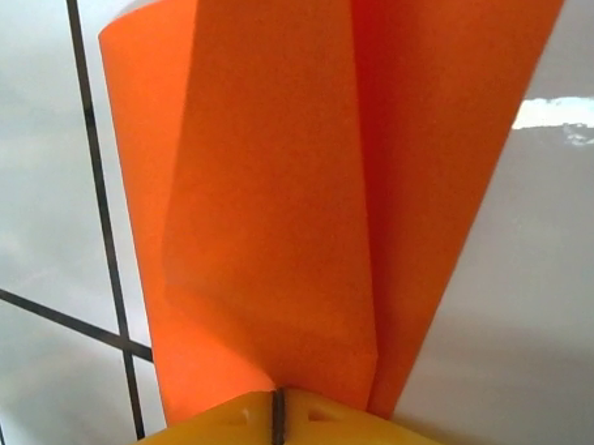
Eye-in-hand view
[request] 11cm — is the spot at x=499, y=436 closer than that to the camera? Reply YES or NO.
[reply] YES.
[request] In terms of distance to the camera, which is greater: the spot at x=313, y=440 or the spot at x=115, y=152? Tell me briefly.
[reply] The spot at x=115, y=152 is further.
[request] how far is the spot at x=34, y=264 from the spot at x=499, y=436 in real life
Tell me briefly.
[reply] ~12.7cm
